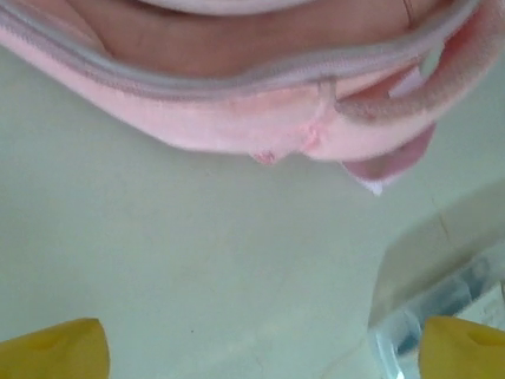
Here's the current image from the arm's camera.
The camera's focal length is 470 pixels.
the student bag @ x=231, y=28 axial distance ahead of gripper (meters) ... 0.105
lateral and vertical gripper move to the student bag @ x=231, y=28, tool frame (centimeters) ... left: 1.1 and up: 4.5
